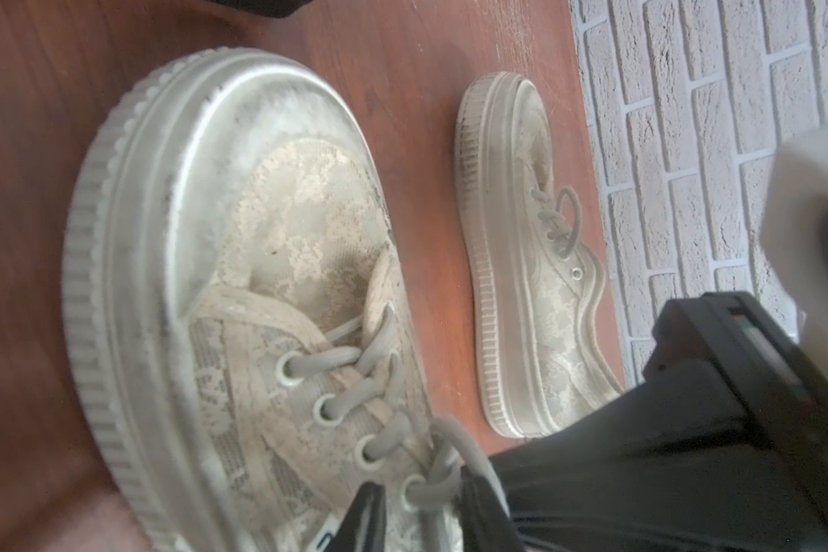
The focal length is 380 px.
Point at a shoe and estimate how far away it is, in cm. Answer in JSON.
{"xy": [547, 381], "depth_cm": 25.0}
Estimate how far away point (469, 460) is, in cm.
10.1
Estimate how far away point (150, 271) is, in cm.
8.9
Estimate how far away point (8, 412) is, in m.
0.09
